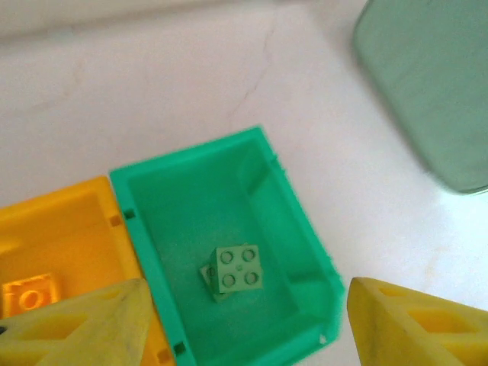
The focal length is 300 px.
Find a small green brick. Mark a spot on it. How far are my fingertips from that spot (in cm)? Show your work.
Where the fingertips would meet: at (249, 294), depth ≈ 9.4 cm
Small green brick: at (236, 268), depth ≈ 21.9 cm
Forward = object depth − fingertip depth = 21.9 − 9.4 = 12.5 cm
Right of the fingertips ≈ -0.7 cm
Down from the fingertips ≈ 2.8 cm
Straight-line distance = √(forward² + right² + down²) = √(12.5² + (-0.7)² + 2.8²) = 12.8 cm
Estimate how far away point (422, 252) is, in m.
0.320
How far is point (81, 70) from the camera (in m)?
0.317
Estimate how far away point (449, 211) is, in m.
0.345
